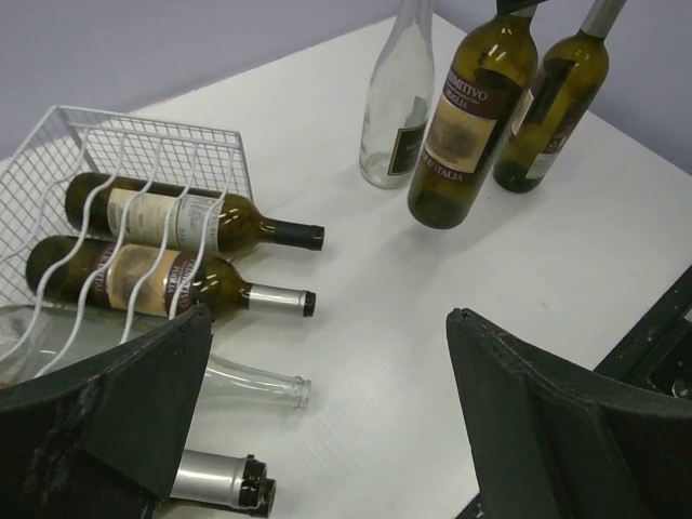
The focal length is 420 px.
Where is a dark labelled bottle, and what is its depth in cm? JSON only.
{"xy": [217, 287], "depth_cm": 43.3}
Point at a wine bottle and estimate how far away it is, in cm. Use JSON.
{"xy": [573, 70], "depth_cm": 46.7}
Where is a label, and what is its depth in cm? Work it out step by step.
Position in the image: (469, 108)
Edges: (443, 174), (478, 86)
Span in the image = sqrt((478 - 443)^2 + (174 - 86)^2) = 95 px
True span: about 9.1 cm
Distance from the camera = focal length * true span / span in the image = 420 * 9.1 / 95 = 40.2 cm
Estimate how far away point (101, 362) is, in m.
0.10
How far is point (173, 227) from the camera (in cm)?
47.0
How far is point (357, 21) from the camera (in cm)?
83.3
